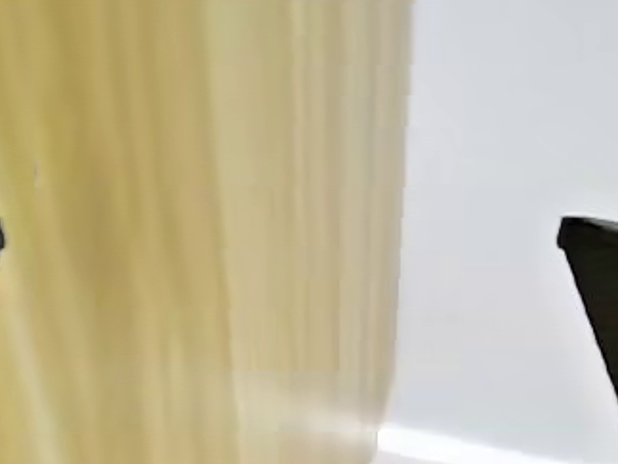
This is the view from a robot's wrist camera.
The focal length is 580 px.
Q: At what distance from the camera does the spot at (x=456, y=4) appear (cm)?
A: roughly 64.5 cm
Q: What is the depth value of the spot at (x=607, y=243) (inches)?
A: roughly 3.7 in
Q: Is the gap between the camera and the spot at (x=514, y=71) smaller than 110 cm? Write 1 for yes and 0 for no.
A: 1
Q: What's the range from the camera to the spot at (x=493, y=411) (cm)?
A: roughly 85.5 cm
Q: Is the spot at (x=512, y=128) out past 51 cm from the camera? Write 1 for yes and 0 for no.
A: 1
